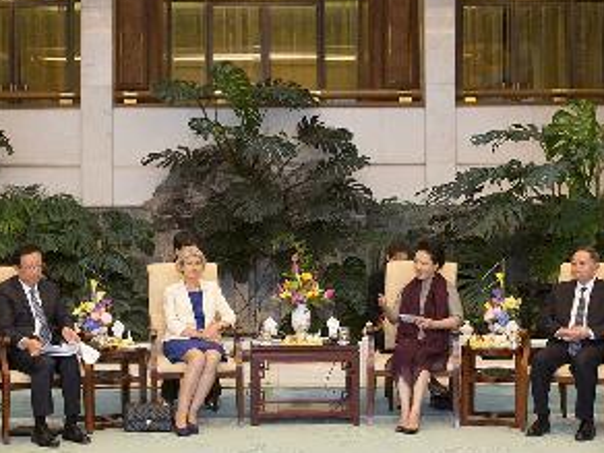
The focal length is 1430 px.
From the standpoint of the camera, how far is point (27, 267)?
970cm

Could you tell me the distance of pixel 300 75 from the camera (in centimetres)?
1499

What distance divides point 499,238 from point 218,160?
2.73 metres

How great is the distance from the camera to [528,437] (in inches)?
379

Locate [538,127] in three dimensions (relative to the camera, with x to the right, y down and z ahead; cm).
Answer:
(232, -97, 1405)

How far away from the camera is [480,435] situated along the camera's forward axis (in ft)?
31.9

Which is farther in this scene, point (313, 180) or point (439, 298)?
point (313, 180)

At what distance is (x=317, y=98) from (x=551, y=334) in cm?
506

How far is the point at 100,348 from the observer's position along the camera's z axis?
33.7 feet

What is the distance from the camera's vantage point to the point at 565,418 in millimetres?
10531

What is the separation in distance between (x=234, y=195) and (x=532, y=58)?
152 inches

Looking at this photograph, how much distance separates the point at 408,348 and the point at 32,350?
2649 millimetres

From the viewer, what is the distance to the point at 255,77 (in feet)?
49.0

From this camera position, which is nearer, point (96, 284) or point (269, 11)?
point (96, 284)

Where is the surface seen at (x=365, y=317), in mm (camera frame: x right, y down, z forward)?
(583, 842, 13245)

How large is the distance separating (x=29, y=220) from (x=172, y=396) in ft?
9.99

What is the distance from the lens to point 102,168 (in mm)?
14246

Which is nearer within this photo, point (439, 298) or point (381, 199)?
point (439, 298)

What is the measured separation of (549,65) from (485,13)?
86 centimetres

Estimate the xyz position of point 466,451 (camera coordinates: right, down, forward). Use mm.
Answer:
(1036, 1422, 9027)

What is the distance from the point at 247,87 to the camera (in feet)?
44.2
